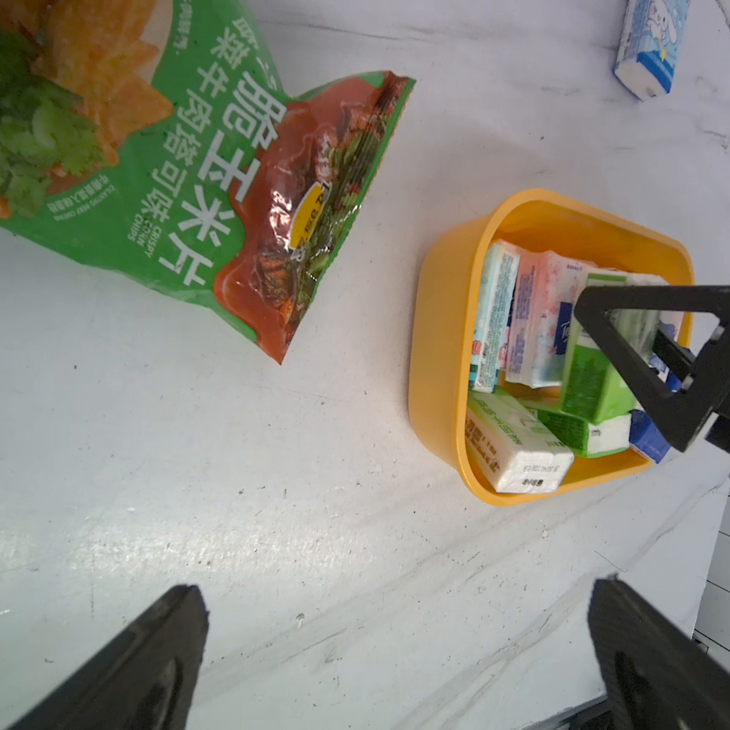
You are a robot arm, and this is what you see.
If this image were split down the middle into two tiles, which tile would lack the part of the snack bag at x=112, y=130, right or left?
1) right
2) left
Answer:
1)
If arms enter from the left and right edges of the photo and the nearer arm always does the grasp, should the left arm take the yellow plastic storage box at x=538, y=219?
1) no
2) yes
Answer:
1)
